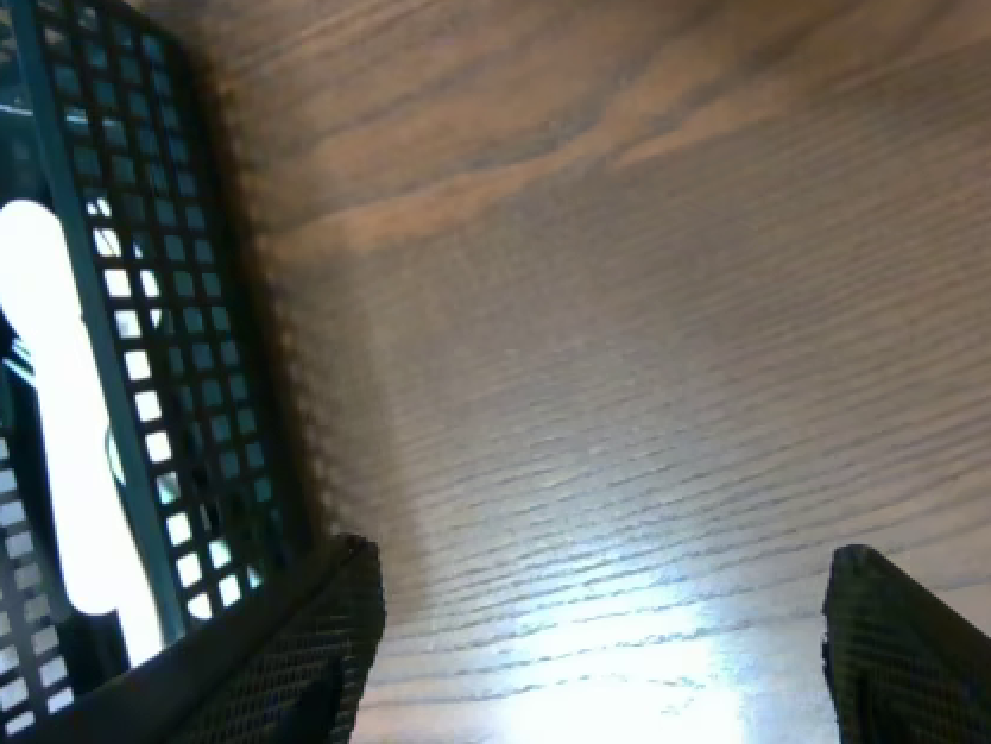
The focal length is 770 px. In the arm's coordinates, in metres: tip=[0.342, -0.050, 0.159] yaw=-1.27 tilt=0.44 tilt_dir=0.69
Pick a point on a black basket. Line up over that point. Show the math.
Black basket: pixel (43, 46)
Where the gripper would land: (689, 410)
Gap right in the image ≈ -0.173 m
Gap up in the image ≈ 0.105 m
Image right, in the arm's axes = (cos(yaw), sin(yaw)) = (cos(-1.27), sin(-1.27)) = (0.296, -0.955)
Image up, in the arm's axes = (-sin(yaw), cos(yaw)) = (0.955, 0.296)
Move = gap right × image right + gap up × image up = -0.173 × (0.296, -0.955) + 0.105 × (0.955, 0.296) = (0.049, 0.196) m
Goal = tip + move = (0.342, -0.050) + (0.049, 0.196) = (0.391, 0.146) m
Length of the move = √(0.049² + 0.196²) = 0.202 m
Lined up before moving (within 0.02 m)? 0.202 ≥ 0.02, so no
